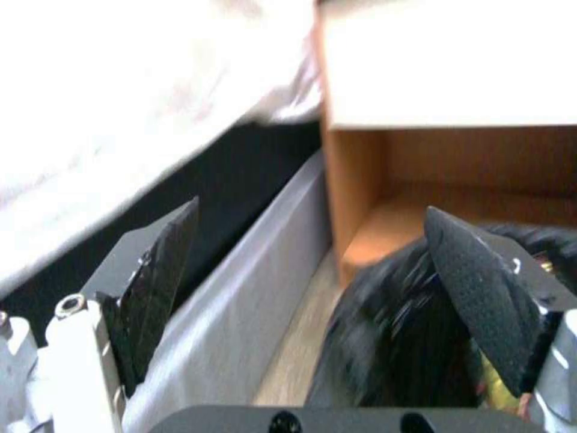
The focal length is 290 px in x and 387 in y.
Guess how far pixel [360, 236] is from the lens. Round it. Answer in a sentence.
Looking through the camera, pixel [360, 236] is about 63 cm away.
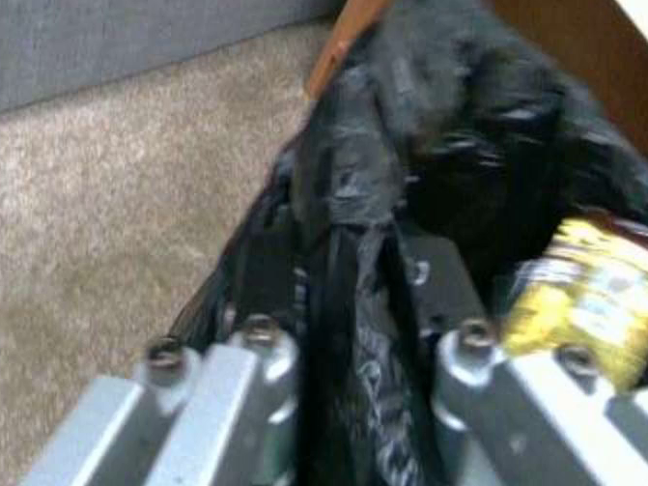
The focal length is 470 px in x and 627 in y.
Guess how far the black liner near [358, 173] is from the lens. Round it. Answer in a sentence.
Looking through the camera, the black liner near [358, 173] is about 12 cm away.
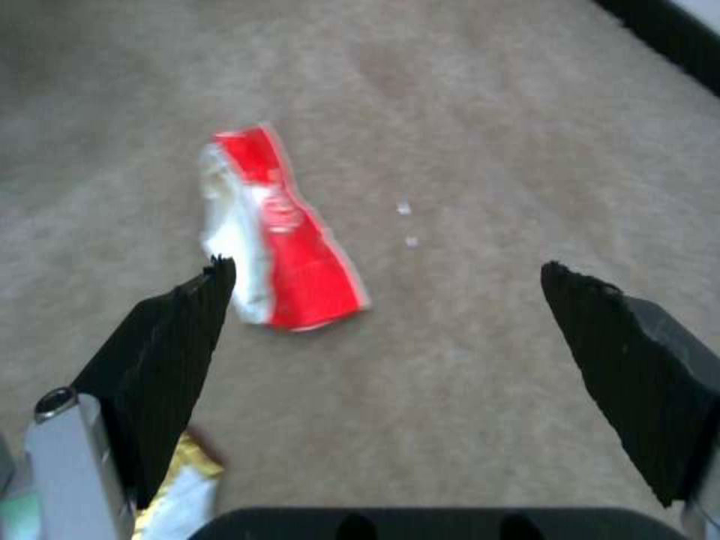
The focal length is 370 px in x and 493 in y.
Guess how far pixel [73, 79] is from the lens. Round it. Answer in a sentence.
Looking through the camera, pixel [73, 79] is about 35 cm away.
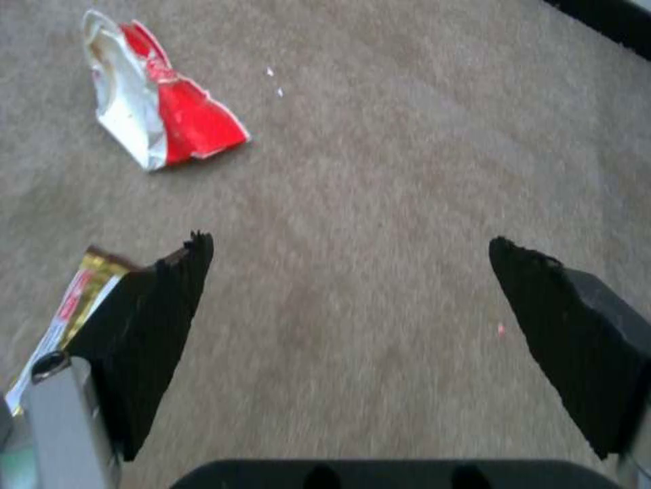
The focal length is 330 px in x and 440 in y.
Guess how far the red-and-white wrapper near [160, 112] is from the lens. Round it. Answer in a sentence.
Looking through the camera, the red-and-white wrapper near [160, 112] is about 27 cm away.
